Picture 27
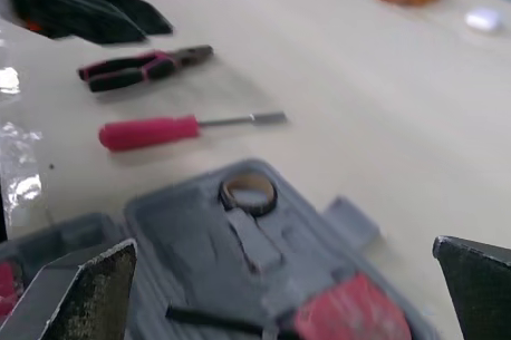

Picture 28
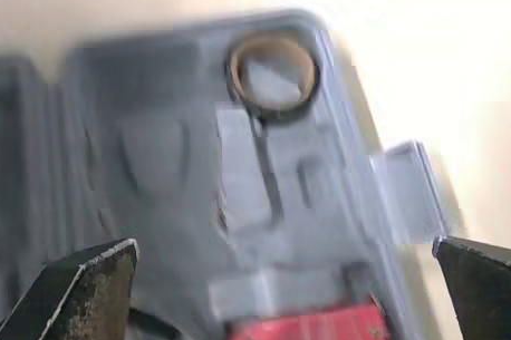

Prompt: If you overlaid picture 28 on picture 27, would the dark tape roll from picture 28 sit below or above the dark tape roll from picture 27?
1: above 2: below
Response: 1

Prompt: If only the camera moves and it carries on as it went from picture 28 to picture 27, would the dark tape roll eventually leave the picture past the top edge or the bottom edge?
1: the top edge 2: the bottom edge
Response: 2

